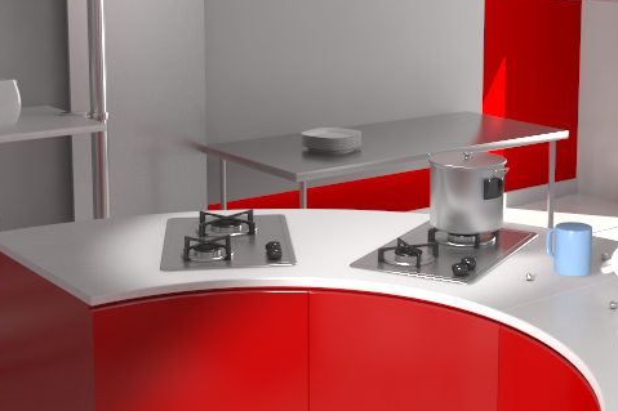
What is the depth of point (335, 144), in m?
4.897
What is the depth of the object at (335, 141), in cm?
490.6
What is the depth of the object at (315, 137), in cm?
490.4
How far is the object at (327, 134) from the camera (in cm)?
490.3
